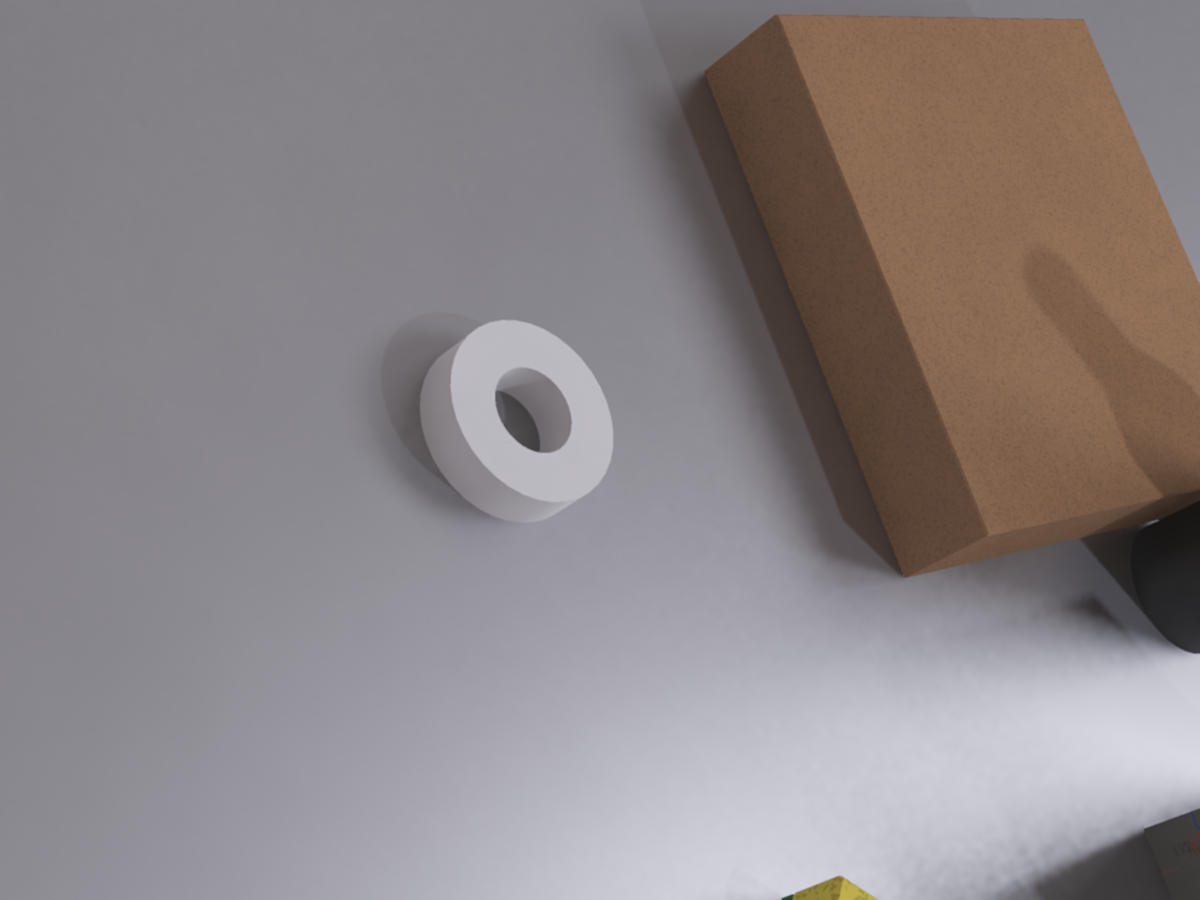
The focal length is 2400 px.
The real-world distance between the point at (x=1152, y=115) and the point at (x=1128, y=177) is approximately 0.135m.
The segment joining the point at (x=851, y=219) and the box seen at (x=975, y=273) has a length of 0.062m.
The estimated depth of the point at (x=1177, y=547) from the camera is 0.997m.
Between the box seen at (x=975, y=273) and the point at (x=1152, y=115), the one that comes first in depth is the box seen at (x=975, y=273).
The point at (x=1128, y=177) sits 1.048m from the camera.
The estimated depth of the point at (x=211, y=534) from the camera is 0.740m.
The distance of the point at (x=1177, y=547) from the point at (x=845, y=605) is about 0.178m.
